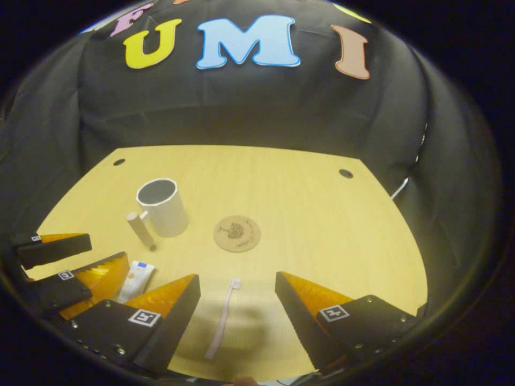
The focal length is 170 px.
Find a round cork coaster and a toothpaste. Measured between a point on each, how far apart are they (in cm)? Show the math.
Round cork coaster: pixel (236, 229), depth ~ 31.9 cm
Toothpaste: pixel (141, 269), depth ~ 21.9 cm
Gap across the image ~ 16.2 cm
Depth gap = 31.9 - 21.9 = 10.0 cm
Straight-line distance = sqrt(gap across the image**2 + depth gap**2) = sqrt(16.2**2 + 10.0**2) = 19.0 cm
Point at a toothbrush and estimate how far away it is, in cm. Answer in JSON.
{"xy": [234, 287], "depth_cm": 22.9}
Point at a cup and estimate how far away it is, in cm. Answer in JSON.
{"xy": [157, 197], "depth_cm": 29.9}
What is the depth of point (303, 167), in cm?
52.5
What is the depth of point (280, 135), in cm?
57.9
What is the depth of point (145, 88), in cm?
48.3
